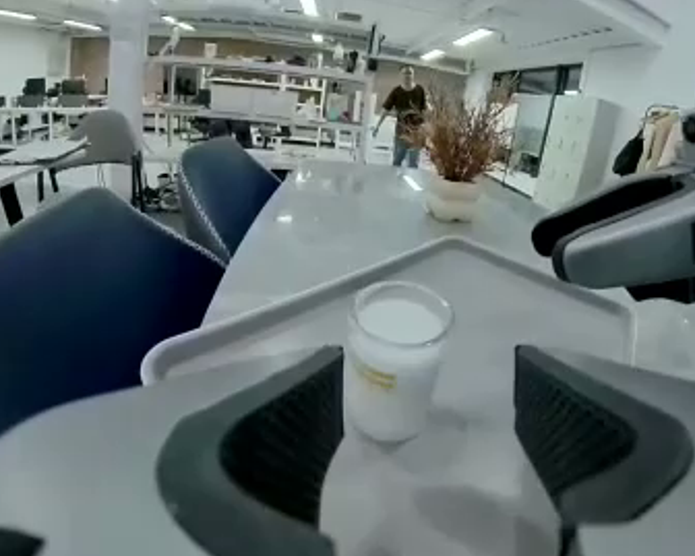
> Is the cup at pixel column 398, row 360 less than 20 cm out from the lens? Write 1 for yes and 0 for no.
1
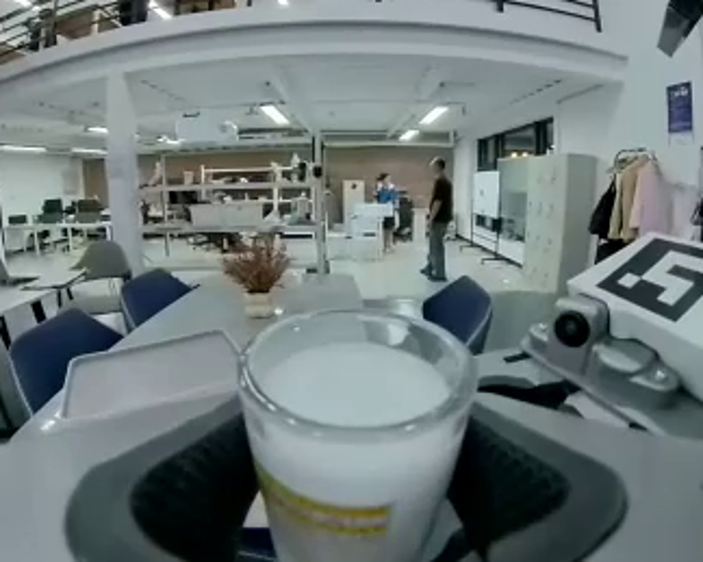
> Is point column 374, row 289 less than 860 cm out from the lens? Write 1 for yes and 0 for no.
1
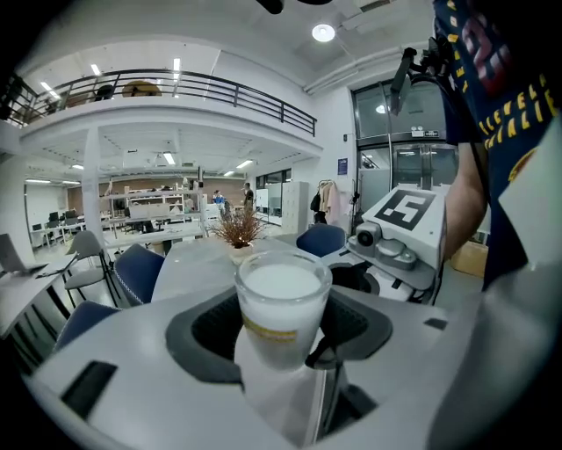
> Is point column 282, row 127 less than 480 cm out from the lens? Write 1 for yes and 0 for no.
1
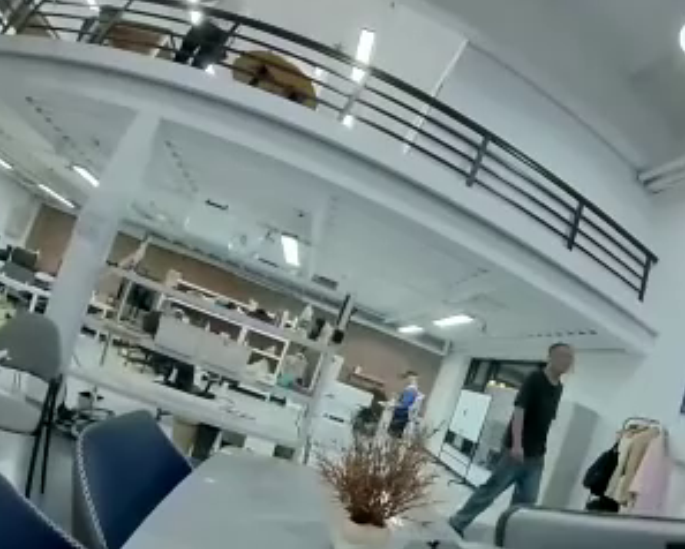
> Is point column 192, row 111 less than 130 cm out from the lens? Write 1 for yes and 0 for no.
0
